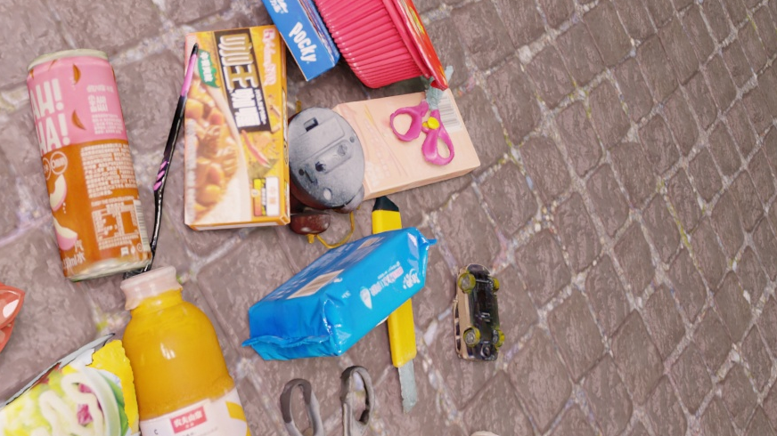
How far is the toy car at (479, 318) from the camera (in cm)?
76.5
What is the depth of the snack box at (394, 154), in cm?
75.6
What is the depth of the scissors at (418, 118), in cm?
76.3
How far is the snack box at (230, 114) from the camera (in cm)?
61.8
